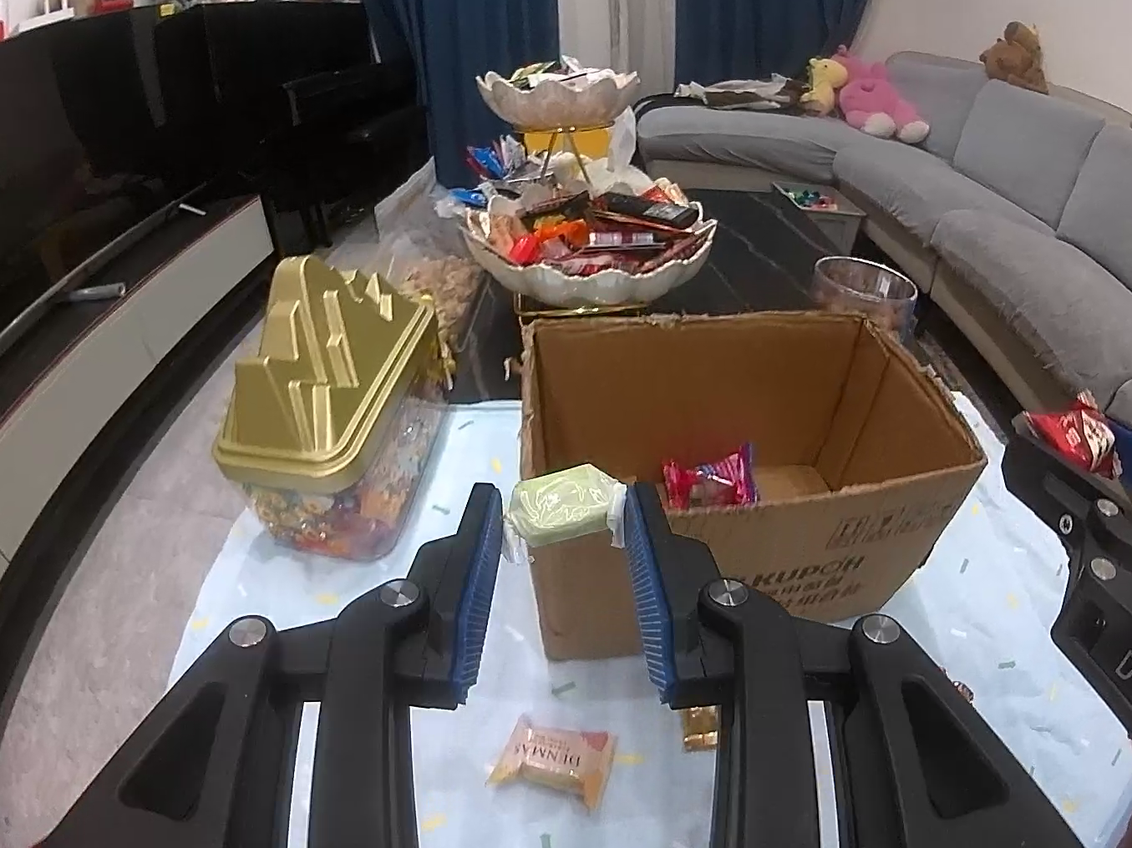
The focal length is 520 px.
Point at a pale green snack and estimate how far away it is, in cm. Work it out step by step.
Pixel: (575, 502)
Edges: (564, 471), (568, 539)
Apparent size = √((568 − 564)² + (539 − 471)²) = 68 px
Real size ≈ 1.7 cm
Depth = focal length × real size / apparent size = 520 × 1.7 / 68 = 13.0 cm
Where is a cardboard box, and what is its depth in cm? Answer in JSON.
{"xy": [867, 461], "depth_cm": 31.2}
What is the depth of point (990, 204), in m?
1.081
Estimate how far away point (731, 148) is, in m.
1.688
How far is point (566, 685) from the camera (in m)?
0.264
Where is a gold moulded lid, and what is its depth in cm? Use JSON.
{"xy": [342, 347], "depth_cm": 32.4}
